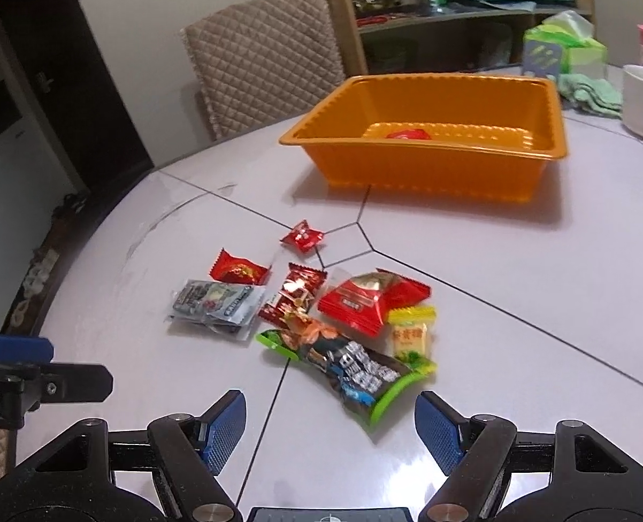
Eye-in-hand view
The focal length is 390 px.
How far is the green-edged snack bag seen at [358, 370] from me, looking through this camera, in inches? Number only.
9.1

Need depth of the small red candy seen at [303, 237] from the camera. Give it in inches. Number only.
13.9

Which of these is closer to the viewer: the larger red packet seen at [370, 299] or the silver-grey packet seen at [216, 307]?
larger red packet

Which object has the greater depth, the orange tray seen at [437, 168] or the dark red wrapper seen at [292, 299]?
orange tray

